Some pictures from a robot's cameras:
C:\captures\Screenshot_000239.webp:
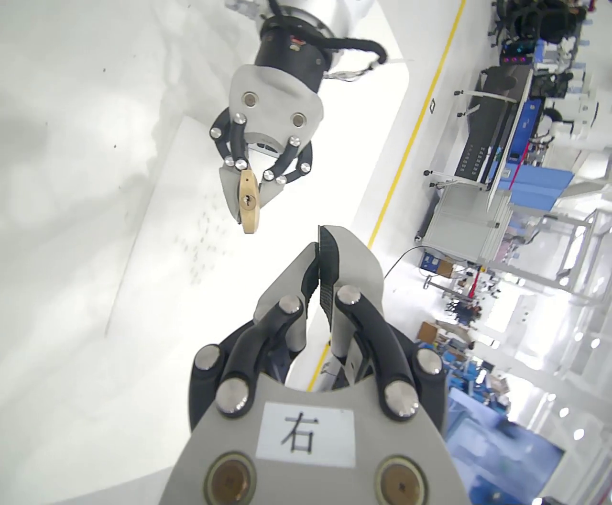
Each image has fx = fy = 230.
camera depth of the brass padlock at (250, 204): 17 centimeters.
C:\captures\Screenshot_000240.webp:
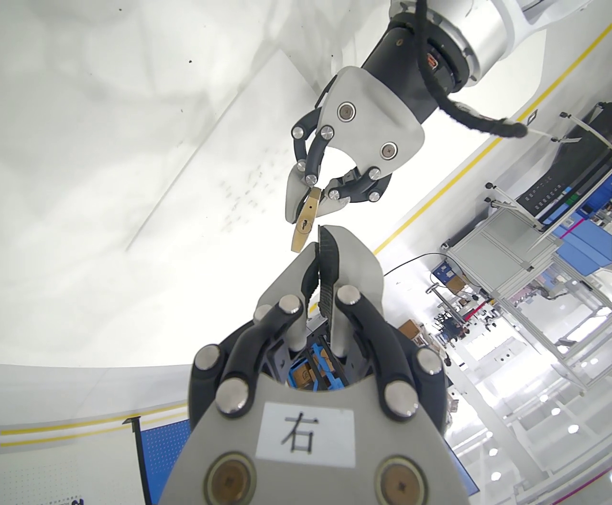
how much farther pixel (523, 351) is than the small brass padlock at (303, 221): 390 centimeters.
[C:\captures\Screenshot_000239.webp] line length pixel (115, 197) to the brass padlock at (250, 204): 19 centimeters.
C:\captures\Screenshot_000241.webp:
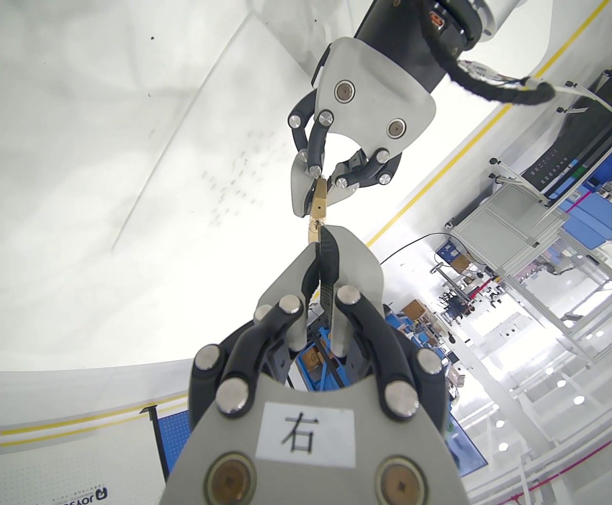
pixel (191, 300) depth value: 39 centimeters.
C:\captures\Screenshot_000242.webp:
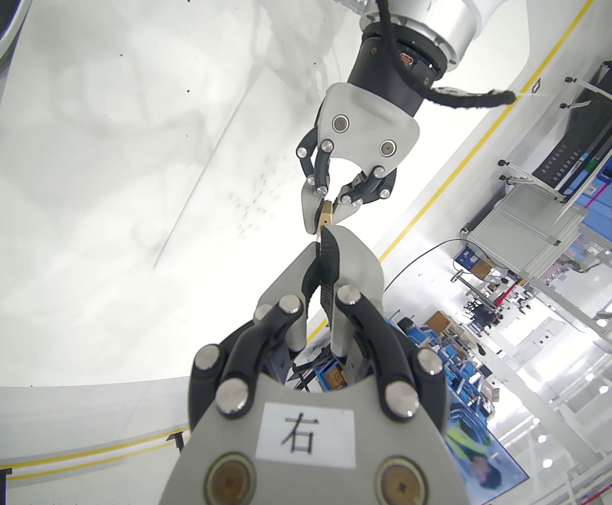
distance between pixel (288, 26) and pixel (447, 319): 553 centimeters.
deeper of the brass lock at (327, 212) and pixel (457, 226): Pixel (457, 226).
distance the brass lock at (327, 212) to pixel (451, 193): 248 centimeters.
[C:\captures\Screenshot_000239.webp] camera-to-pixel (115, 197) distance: 24 centimeters.
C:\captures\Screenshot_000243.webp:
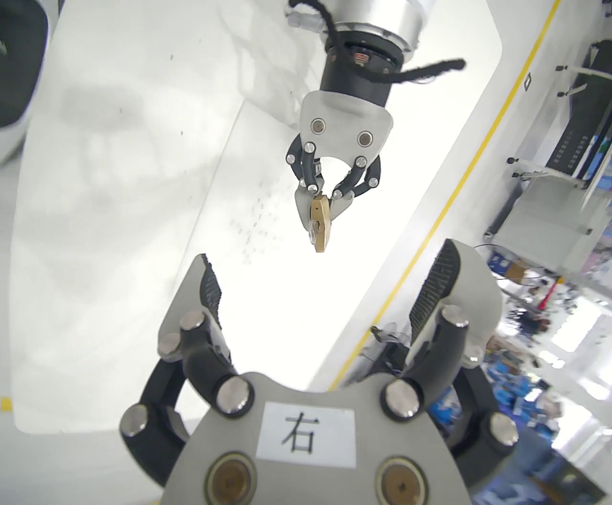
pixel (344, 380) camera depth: 251 centimeters.
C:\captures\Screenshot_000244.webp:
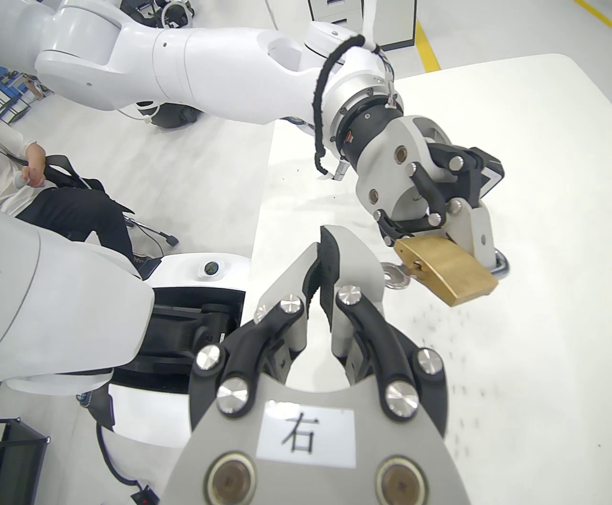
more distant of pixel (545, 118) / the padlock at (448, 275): Pixel (545, 118).
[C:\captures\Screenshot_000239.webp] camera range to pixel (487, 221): 274 centimeters.
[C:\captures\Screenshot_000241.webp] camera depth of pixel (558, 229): 236 centimeters.
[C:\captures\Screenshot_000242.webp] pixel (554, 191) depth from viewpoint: 211 centimeters.
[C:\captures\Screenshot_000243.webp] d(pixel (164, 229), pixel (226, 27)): 24 centimeters.
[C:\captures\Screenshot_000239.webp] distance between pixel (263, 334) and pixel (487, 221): 344 centimeters.
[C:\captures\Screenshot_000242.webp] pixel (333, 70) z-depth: 27 centimeters.
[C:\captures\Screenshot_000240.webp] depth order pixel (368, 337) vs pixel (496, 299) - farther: Pixel (496, 299).
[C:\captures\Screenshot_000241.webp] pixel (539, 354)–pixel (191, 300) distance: 602 centimeters.
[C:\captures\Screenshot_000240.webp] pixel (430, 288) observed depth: 405 centimeters.
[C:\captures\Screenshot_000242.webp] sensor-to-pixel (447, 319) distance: 462 centimeters.
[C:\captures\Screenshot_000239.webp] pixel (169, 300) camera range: 31 centimeters.
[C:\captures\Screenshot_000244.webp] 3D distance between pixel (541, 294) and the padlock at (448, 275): 22 centimeters.
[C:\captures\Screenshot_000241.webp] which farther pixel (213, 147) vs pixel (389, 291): Pixel (389, 291).
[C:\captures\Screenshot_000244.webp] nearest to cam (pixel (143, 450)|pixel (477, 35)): Pixel (143, 450).
